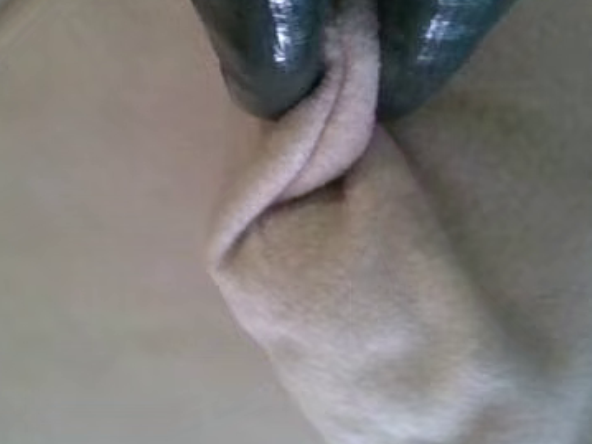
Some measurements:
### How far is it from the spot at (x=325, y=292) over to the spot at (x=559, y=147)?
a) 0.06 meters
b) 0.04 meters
b) 0.04 meters

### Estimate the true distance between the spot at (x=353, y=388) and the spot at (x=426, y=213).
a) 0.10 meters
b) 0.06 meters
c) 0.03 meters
c) 0.03 meters

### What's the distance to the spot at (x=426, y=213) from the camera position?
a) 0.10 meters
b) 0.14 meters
a) 0.10 meters

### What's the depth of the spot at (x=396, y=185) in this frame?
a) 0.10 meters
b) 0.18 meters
a) 0.10 meters

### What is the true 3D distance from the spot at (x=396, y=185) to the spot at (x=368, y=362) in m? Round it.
0.03 meters.

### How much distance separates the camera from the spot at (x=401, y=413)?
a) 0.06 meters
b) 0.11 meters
b) 0.11 meters

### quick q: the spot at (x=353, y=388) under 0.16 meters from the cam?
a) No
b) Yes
b) Yes

